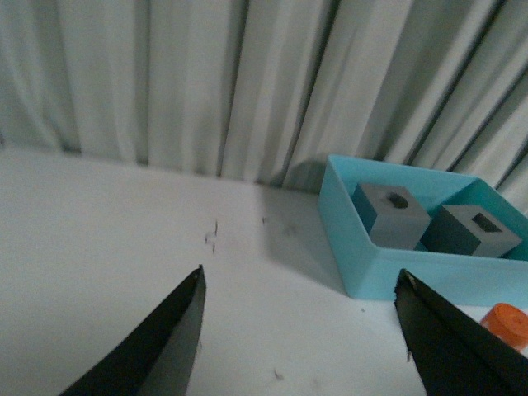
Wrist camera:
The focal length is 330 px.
Q1. Fingertips to the orange cylinder at (507, 324): how far? Use a full sentence.
A1. Measured at the fingertips, my distance to the orange cylinder at (507, 324) is 38.6 cm.

